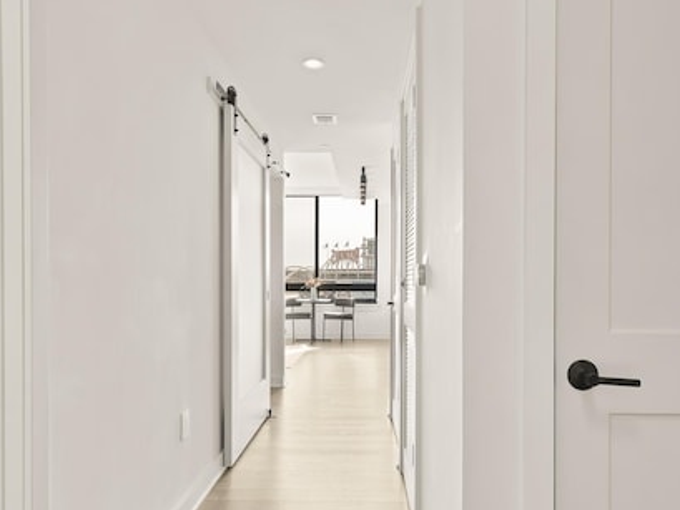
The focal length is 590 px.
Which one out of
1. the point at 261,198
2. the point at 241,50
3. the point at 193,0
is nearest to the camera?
the point at 193,0

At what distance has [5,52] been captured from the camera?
152 cm

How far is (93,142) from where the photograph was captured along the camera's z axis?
75.5 inches

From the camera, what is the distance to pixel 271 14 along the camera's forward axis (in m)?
2.98

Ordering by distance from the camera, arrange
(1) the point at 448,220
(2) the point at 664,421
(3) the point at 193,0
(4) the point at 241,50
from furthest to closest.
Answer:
(4) the point at 241,50 → (3) the point at 193,0 → (1) the point at 448,220 → (2) the point at 664,421

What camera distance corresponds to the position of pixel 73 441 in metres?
1.74

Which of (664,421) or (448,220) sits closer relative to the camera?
(664,421)

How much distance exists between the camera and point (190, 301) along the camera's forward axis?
290 centimetres

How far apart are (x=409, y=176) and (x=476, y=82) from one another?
6.43 feet

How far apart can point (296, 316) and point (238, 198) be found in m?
6.79

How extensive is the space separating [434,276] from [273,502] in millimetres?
1666

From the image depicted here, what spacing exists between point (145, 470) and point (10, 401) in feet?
3.02

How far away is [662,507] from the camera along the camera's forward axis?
1295 mm

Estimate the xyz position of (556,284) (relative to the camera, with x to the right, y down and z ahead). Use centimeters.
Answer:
(49, 7, 131)

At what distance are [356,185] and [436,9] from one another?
21.6 feet

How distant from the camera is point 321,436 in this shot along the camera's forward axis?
13.8 ft

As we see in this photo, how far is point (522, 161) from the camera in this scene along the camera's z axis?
4.32 ft

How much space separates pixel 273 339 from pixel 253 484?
286 centimetres

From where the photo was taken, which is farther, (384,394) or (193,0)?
(384,394)

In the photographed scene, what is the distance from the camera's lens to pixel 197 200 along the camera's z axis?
3049 millimetres

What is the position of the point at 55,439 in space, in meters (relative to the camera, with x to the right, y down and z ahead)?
(-0.80, 0.52, 1.64)

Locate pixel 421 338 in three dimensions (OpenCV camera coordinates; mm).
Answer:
(339, 346, 2404)

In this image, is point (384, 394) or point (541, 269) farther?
point (384, 394)
